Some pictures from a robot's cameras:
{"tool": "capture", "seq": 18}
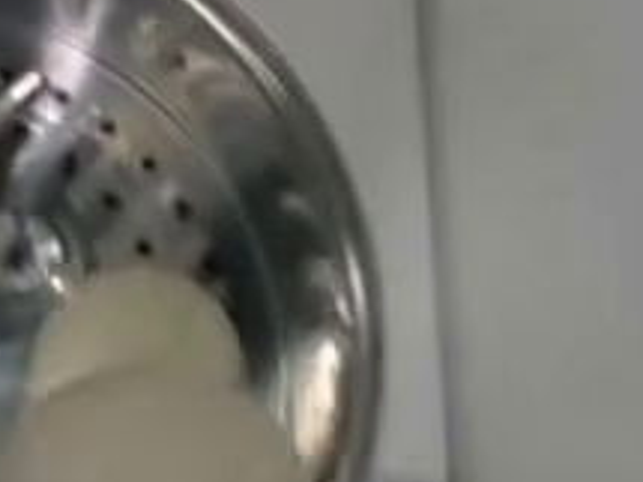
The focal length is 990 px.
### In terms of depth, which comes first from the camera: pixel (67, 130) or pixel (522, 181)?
pixel (67, 130)

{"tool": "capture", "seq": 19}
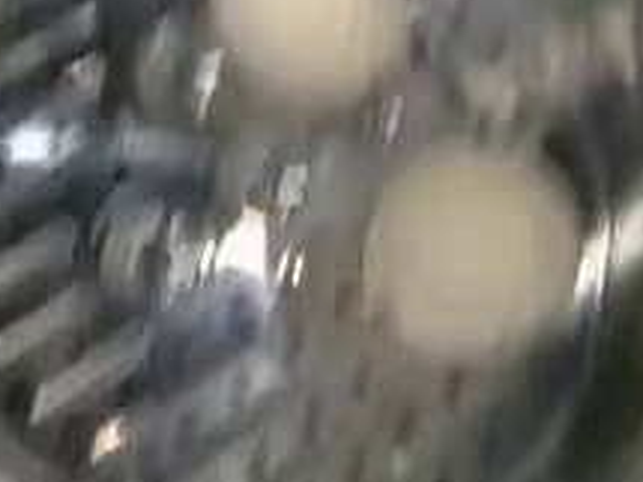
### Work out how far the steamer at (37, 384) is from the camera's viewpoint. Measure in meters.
0.323 m

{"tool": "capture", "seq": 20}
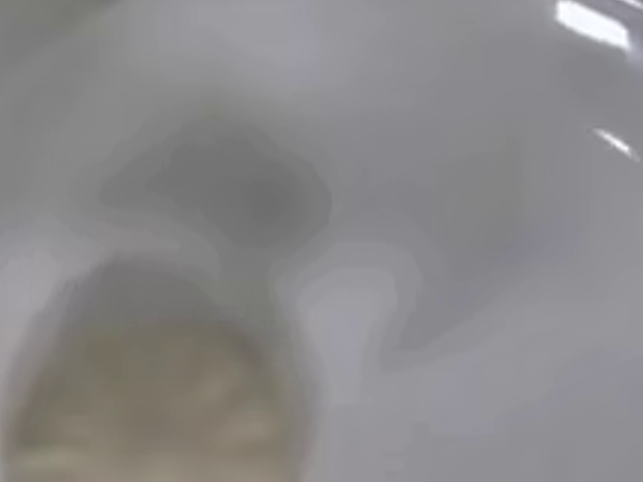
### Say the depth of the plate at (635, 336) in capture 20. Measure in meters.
0.317 m

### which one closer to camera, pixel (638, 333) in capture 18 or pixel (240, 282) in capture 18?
pixel (240, 282) in capture 18

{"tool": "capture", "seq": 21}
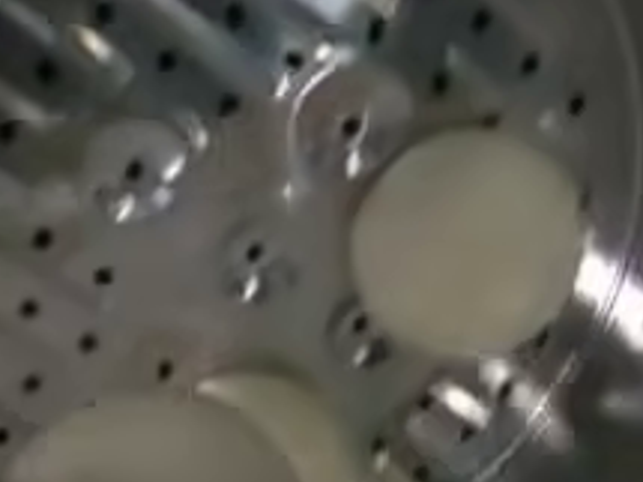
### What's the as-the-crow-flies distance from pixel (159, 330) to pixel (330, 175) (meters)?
0.078 m

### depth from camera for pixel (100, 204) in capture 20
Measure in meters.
0.280 m

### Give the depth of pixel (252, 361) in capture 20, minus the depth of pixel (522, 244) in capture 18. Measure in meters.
-0.286 m

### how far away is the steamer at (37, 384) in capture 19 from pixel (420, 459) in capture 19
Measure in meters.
0.138 m

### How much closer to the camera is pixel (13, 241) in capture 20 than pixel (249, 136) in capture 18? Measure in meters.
0.096 m

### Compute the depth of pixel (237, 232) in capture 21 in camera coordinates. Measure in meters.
0.335 m

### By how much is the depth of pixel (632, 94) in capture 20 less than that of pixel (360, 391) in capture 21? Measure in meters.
0.049 m

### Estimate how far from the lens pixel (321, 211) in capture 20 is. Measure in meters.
0.299 m

